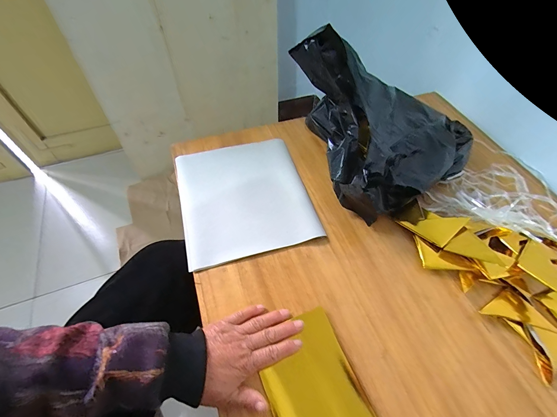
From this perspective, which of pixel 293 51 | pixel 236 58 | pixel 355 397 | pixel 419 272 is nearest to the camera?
pixel 355 397

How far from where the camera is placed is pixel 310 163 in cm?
56.9

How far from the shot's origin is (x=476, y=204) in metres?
0.456

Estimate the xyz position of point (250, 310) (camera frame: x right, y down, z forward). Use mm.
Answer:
(-38, 137, 375)

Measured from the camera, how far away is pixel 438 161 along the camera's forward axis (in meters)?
0.473

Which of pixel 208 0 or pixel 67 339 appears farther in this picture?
pixel 208 0

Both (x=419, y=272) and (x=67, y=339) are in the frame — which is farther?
(x=419, y=272)

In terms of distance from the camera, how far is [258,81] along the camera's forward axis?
106.8 centimetres

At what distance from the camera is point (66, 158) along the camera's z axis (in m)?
1.112

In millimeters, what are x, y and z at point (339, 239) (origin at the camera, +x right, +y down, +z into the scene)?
(100, 51, 454)

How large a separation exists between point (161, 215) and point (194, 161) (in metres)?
0.553

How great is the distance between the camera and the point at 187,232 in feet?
1.483

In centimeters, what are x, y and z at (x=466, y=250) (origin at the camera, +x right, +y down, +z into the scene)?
(28.2, 6.3, 41.6)

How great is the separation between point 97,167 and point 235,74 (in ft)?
2.079

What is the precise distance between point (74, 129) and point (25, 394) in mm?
1061

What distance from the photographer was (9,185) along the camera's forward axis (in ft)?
3.347

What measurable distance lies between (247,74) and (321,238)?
2.702ft

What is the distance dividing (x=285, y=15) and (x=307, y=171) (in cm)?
85.5

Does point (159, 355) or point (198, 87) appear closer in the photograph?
point (159, 355)

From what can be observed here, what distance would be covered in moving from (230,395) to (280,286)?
147mm

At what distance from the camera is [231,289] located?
1.319ft

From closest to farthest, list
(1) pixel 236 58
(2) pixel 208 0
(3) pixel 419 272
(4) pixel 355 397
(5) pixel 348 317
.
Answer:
(4) pixel 355 397 → (5) pixel 348 317 → (3) pixel 419 272 → (2) pixel 208 0 → (1) pixel 236 58

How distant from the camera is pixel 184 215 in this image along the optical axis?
18.46 inches
